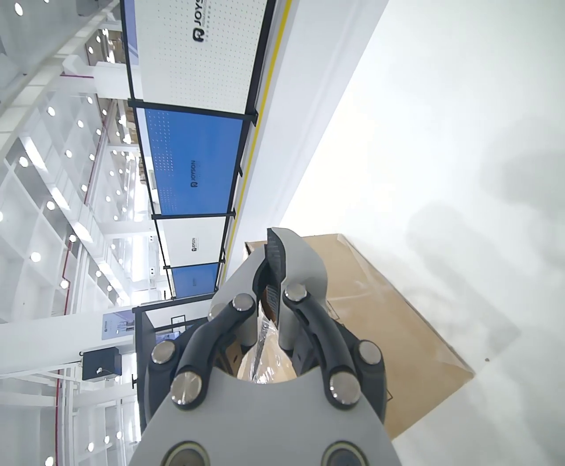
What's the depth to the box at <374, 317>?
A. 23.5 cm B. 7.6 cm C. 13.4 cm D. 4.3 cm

A

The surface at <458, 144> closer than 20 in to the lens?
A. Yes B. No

A

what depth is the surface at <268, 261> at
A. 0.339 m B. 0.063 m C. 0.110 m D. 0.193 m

C

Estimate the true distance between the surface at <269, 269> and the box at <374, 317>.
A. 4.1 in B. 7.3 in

B

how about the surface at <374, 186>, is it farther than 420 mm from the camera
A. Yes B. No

B

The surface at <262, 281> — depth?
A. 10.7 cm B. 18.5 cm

A

